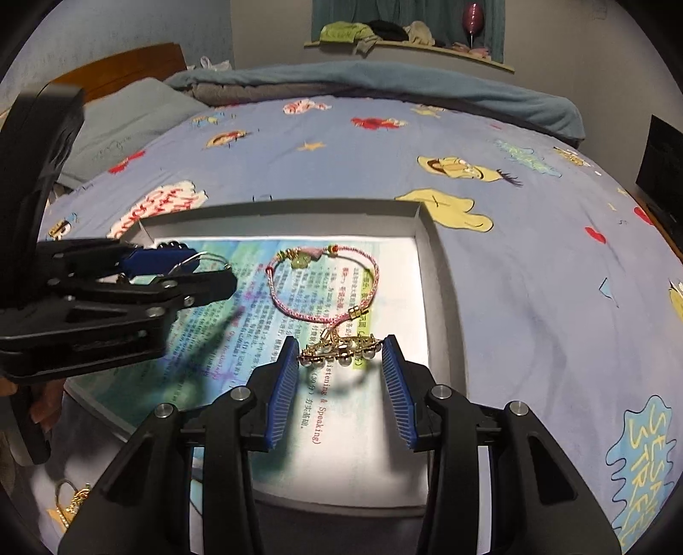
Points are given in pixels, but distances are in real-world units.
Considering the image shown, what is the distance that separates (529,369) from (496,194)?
232 millimetres

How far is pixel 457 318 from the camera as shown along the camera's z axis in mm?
112

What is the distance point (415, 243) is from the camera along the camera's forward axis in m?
0.198

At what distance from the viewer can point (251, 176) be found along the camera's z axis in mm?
329

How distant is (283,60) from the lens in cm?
153.5

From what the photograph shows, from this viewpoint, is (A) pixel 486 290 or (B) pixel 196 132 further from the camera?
(B) pixel 196 132

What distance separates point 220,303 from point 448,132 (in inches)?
21.62

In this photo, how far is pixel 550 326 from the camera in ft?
0.455

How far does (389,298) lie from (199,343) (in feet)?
0.426

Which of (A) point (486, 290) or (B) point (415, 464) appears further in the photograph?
(A) point (486, 290)

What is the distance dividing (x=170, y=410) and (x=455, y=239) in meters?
0.224

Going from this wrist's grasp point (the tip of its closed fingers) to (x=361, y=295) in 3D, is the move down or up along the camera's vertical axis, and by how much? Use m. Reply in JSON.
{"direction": "up", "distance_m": 0.026}

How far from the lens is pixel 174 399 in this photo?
0.124 m

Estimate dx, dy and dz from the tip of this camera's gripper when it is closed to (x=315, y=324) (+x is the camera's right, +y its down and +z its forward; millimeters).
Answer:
(-15, -9, 30)

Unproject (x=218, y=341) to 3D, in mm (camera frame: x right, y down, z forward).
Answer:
(-78, 40, 154)

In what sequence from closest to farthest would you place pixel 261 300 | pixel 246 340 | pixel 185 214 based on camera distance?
pixel 246 340, pixel 261 300, pixel 185 214

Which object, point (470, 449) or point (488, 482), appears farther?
point (488, 482)

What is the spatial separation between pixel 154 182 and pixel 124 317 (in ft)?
1.427

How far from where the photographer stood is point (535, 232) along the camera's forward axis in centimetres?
21.5

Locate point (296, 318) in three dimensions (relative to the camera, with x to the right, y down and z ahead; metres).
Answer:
(-0.027, 0.024, 0.163)

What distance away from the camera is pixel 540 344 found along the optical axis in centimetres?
13.1

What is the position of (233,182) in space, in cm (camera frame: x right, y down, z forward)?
(-14.3, -13.3, 32.2)

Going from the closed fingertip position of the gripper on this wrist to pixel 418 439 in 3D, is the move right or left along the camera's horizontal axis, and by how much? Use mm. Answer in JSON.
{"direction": "right", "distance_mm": 21}

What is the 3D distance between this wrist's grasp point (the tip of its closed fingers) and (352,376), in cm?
1.7

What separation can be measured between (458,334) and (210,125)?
815 mm

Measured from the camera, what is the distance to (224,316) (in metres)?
0.168

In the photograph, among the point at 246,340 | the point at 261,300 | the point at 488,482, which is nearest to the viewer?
the point at 488,482
